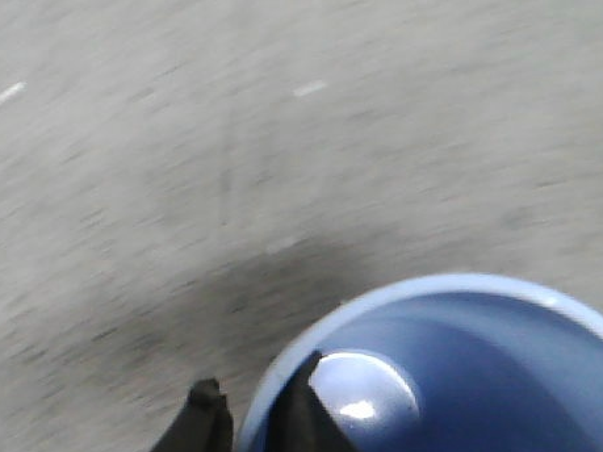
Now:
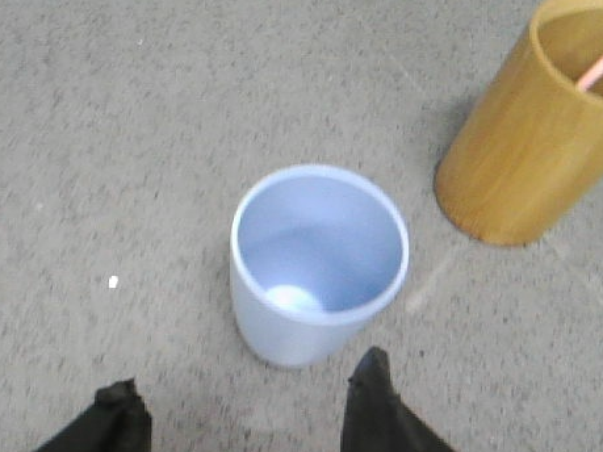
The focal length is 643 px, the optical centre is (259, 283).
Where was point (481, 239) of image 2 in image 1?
out of view
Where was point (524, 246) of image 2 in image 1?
out of view
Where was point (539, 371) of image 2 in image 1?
out of view
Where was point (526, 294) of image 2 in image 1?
out of view
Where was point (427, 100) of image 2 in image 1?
out of view
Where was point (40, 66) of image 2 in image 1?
out of view
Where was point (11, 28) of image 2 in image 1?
out of view
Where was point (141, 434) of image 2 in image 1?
on the gripper
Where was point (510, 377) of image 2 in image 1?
out of view
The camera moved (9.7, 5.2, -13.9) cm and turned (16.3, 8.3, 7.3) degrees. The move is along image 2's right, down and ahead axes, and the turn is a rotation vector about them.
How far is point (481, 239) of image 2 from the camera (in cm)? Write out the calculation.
In image 1: out of view, so can't triangulate
Depth: about 41.0 cm
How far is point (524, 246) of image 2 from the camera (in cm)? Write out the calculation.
In image 1: out of view, so can't triangulate
Depth: about 41.5 cm
